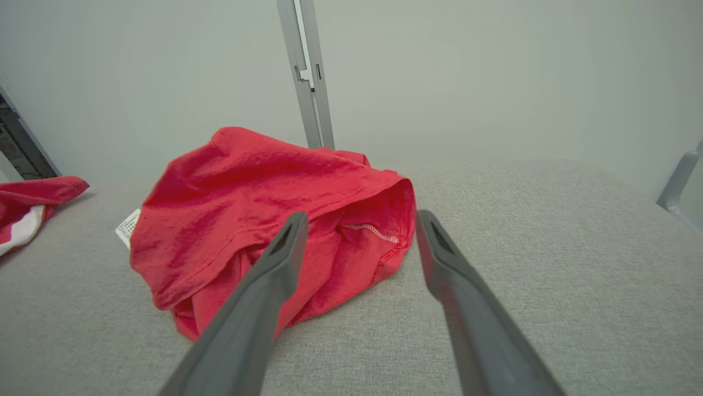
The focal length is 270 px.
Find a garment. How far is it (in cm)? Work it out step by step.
Location: (230, 190)
Endpoints: (139, 216), (393, 272)
Size in pixels = sqrt((393 - 139)^2 + (272 - 216)^2) = 260 px
Physical size: about 21.7 cm
Distance = focal length * physical size / size in pixels = 270 * 21.7 / 260 = 22.5 cm
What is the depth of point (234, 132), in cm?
24.3
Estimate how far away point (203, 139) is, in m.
0.797
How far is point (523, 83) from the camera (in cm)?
61.5
